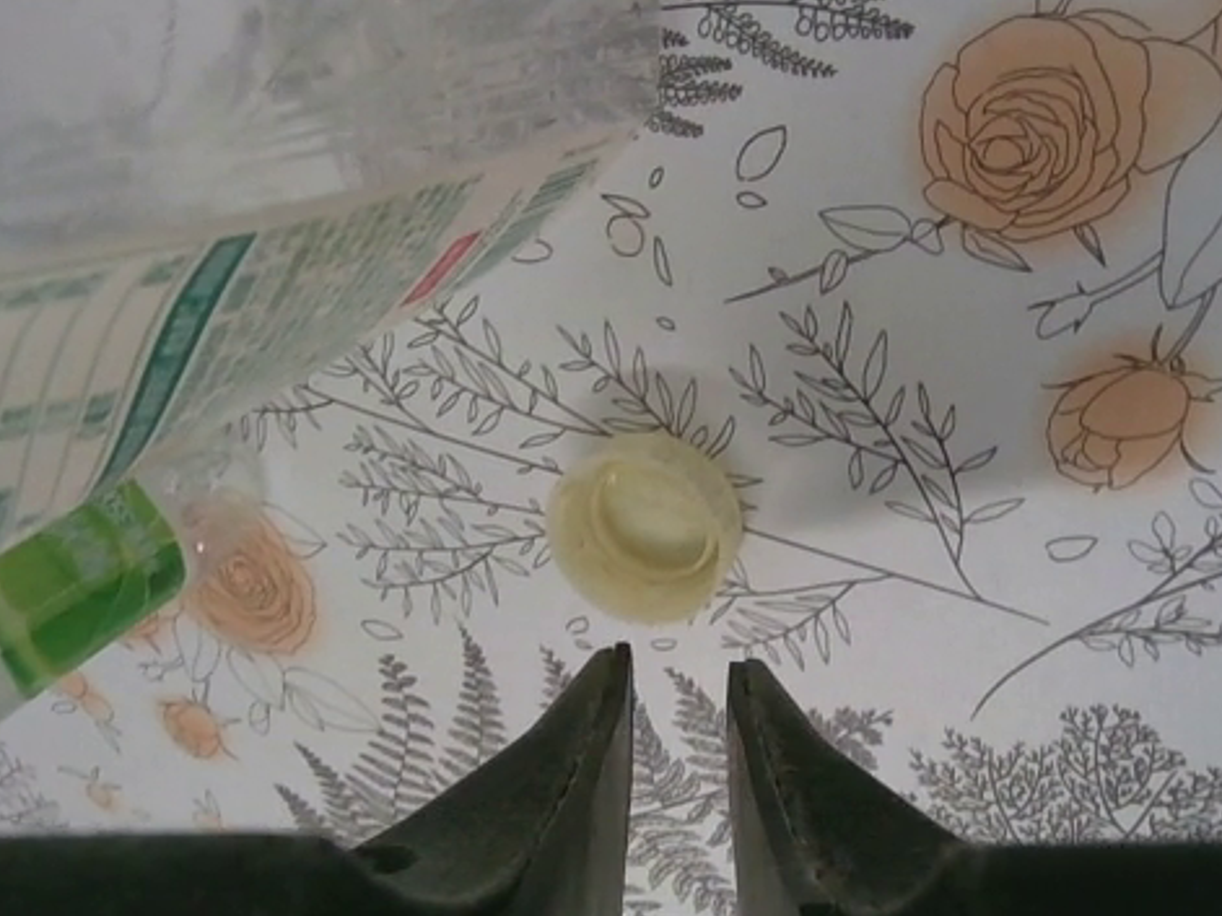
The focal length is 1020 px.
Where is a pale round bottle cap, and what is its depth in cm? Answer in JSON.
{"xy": [647, 515], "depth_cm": 17.1}
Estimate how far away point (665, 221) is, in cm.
14.5
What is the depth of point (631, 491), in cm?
17.0
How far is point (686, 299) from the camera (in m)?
0.150
